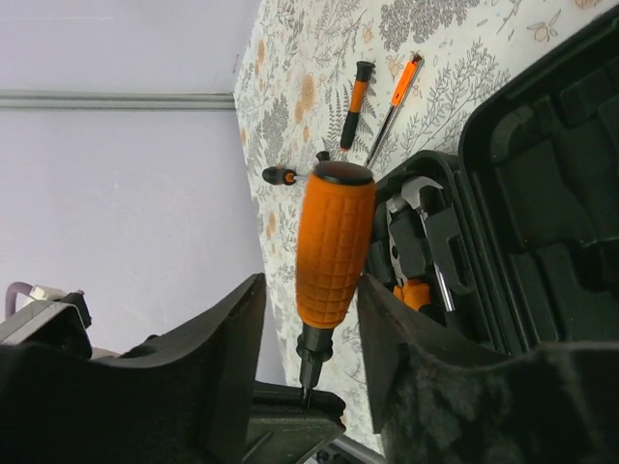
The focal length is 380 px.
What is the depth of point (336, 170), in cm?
12.7
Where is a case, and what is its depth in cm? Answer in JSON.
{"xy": [520, 234], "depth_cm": 22.1}
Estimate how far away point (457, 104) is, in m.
0.275
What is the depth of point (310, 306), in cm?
14.5
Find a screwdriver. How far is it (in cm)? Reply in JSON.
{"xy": [340, 188], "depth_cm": 12.2}
